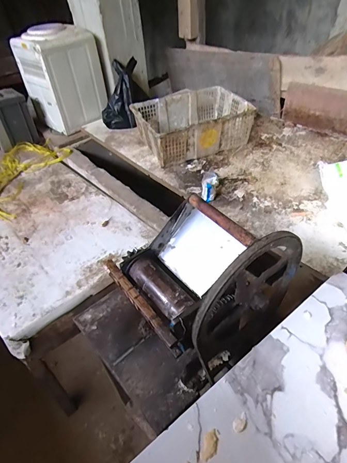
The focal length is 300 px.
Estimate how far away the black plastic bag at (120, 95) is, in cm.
151.3
